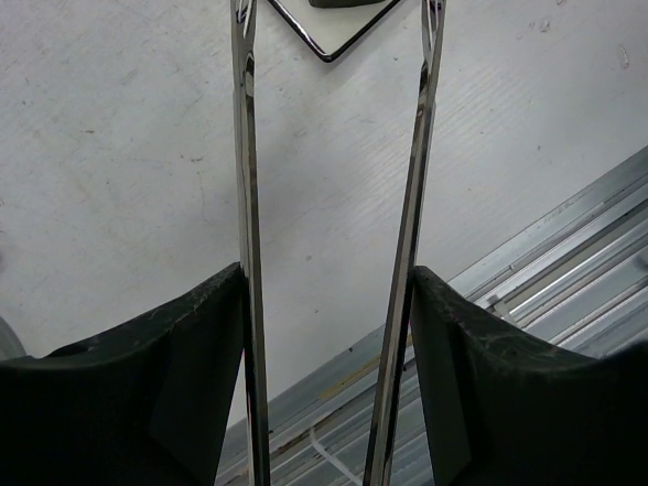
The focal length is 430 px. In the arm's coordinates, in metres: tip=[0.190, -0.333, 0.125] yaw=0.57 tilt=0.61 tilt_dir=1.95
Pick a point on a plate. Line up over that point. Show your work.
Plate: pixel (328, 31)
Where the gripper would land: (311, 200)
Error right in the image ~ 0.010 m
Error up in the image ~ 0.090 m
Image right, in the arm's axes = (cos(yaw), sin(yaw)) = (cos(0.57), sin(0.57)) = (0.842, 0.540)
Image up, in the arm's axes = (-sin(yaw), cos(yaw)) = (-0.540, 0.842)
Move = error right * image right + error up * image up = 0.010 * (0.842, 0.540) + 0.090 * (-0.540, 0.842) = (-0.040, 0.081) m
Goal = tip + move = (0.190, -0.333) + (-0.040, 0.081) = (0.150, -0.252) m
Distance to move = sqrt((-0.040)**2 + 0.081**2) = 0.090 m
Lined up before moving (within 0.02 m)? 0.090 >= 0.02, so no
